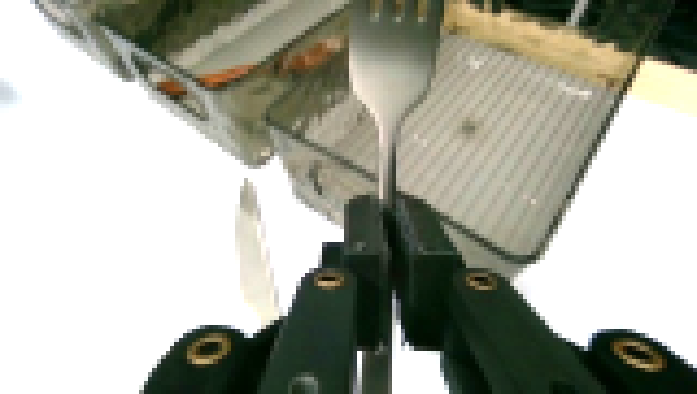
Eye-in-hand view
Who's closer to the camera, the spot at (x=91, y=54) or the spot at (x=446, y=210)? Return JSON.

{"result": "spot at (x=446, y=210)"}

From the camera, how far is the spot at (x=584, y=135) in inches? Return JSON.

{"result_in": 10.7}

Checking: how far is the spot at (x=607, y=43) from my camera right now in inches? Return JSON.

{"result_in": 11.4}

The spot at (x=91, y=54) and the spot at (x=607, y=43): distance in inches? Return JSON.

{"result_in": 18.6}

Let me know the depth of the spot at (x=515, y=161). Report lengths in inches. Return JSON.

{"result_in": 10.3}

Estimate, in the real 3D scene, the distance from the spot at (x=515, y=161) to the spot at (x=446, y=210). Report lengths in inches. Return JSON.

{"result_in": 2.7}

